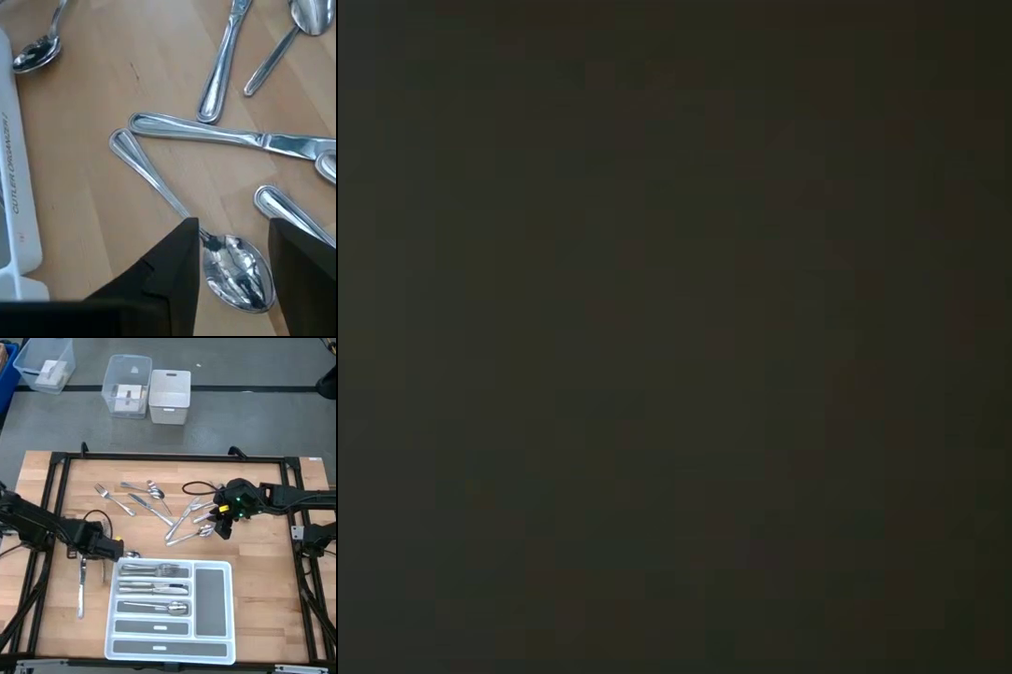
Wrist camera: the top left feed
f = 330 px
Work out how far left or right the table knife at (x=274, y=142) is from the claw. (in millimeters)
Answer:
Roughly 43 millimeters right for the table knife at (x=274, y=142).
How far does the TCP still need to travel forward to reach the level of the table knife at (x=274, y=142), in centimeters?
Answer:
14.5 centimeters along the approach axis.
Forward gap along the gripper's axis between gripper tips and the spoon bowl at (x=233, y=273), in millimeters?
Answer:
76 millimeters forward.
